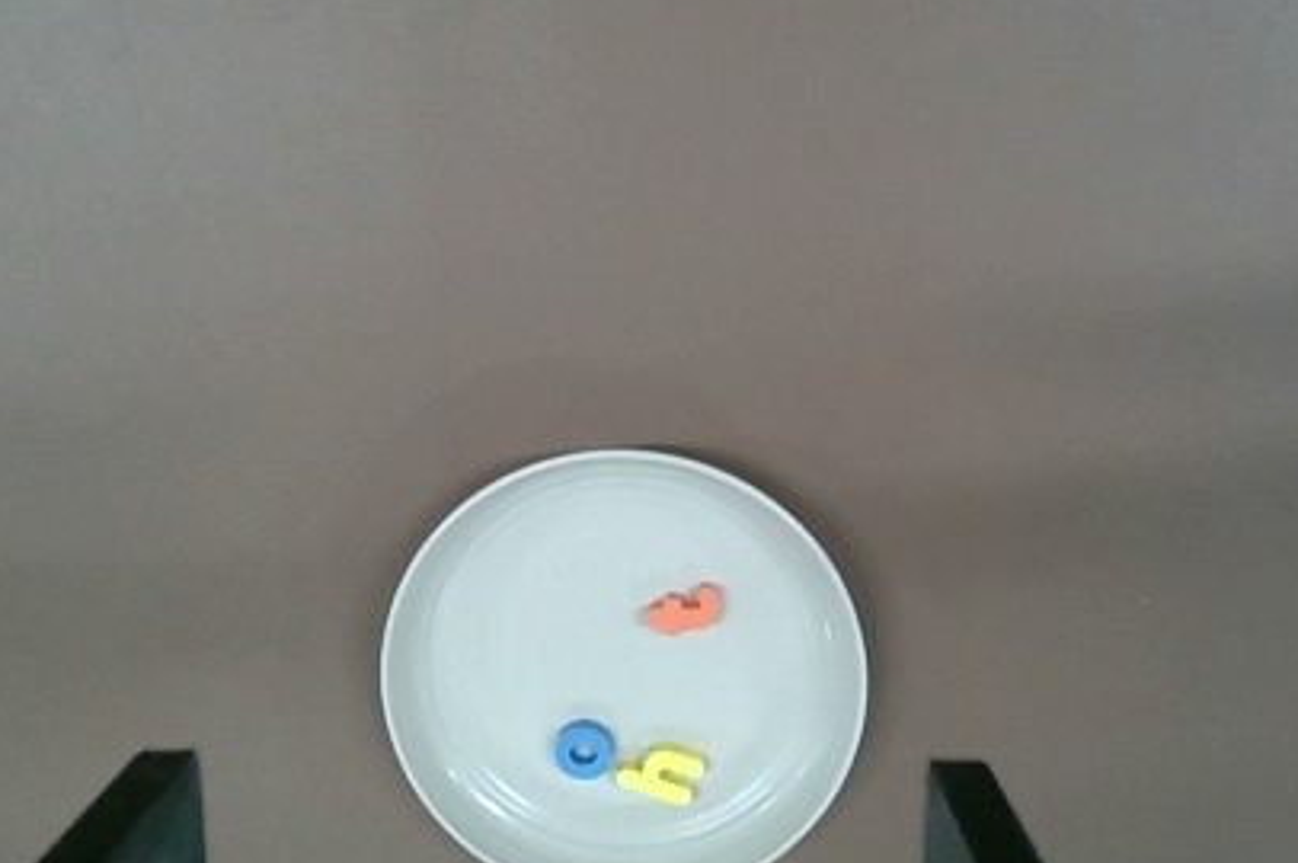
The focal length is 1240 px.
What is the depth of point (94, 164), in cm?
50.2
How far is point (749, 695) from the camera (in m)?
0.524
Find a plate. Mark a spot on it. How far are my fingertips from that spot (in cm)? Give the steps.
Where the fingertips would meet: pixel (575, 787), depth ≈ 16.4 cm
Plate: pixel (625, 589), depth ≈ 51.9 cm
Forward = object depth − fingertip depth = 51.9 − 16.4 = 35.5 cm
Right of the fingertips ≈ -0.3 cm
Down from the fingertips ≈ 4.6 cm
Total distance = √(forward² + right² + down²) = √(35.5² + (-0.3)² + 4.6²) = 35.8 cm
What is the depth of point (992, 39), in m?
0.480
